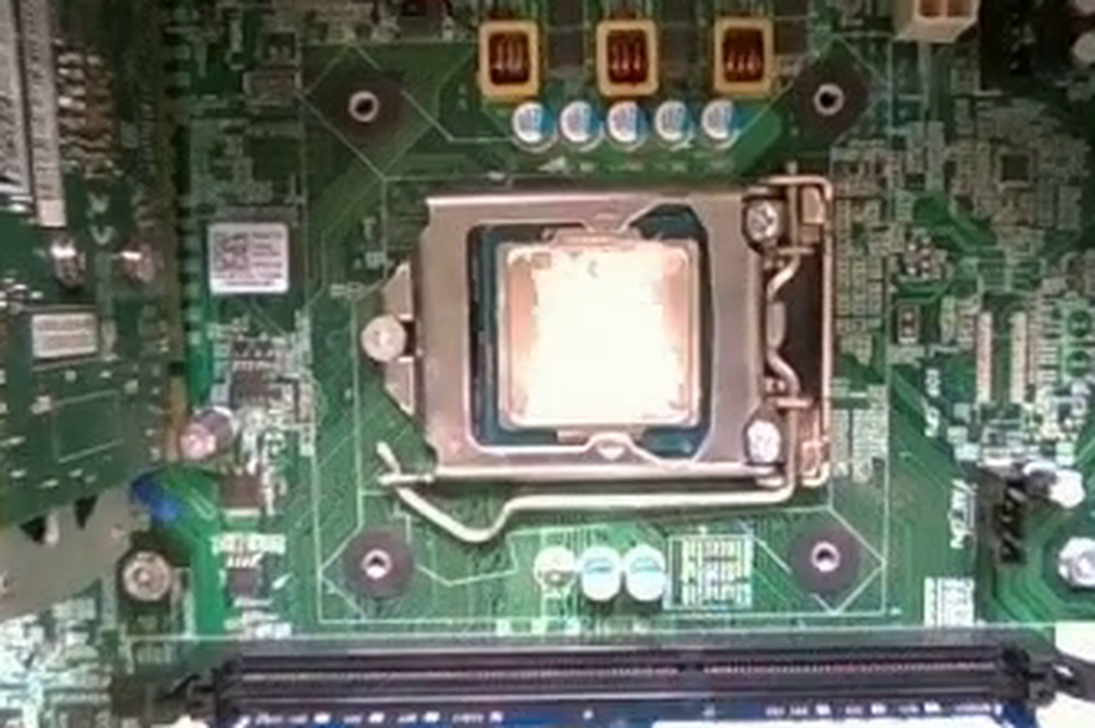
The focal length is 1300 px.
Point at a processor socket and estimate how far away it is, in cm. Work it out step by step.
Pixel: (591, 339)
Endpoints: (383, 370), (828, 346)
Size in the image = sqrt((828 - 383)^2 + (370 - 346)^2) = 446 px
Real size ≈ 7.3 cm
Distance from the camera = focal length * real size / size in the image = 1300 * 7.3 / 446 = 21.3 cm
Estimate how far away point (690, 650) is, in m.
0.215
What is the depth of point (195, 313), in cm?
21.4
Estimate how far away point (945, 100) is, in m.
0.209
